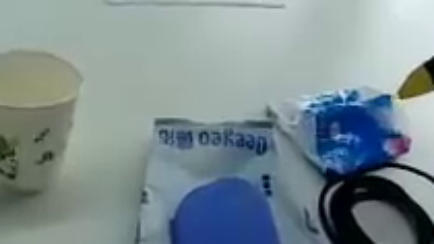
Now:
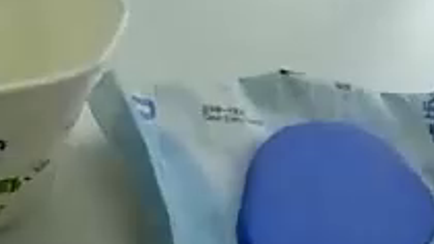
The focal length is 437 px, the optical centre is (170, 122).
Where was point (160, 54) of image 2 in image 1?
[110, 110]
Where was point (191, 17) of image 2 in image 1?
[126, 89]
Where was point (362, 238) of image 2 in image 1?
[229, 175]
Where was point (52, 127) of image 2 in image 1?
[64, 124]
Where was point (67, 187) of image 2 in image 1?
[71, 172]
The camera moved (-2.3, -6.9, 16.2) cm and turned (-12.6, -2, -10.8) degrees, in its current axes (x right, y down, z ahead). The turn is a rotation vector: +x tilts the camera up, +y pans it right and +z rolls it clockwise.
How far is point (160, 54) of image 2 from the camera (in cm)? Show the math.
In image 1: (110, 110)
Lens distortion: small
Without the rotation = (110, 110) rotated by (12.6, 2, 10.8) degrees = (136, 2)
Shift in y = 2 − 54 = -52 px
Pixels from centre = 2 − 122 = -120 px
Depth = (focal length × move down − pixels from centre × move ahead) / shift = (437 × (-6.9) − (-120) × 16.2) / (-52) = (-3015.3 − (-1944)) / (-52) = -1071.3 / (-52) = 20.6 cm
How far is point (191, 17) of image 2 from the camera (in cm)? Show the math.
In image 1: (126, 89)
Lens distortion: small
Without the rotation = (126, 89) rotated by (12.6, 2, 10.8) degrees = (156, -17)
Shift in x = 156 − 191 = -35 px
Pixels from centre = 156 − 170 = -14 px
Depth = (focal length × move right − pixels from centre × move ahead) / shift = (437 × (-2.3) − (-14) × 16.2) / (-35) = (-1005.1 − (-226.8)) / (-35) = -778.3 / (-35) = 22.2 cm
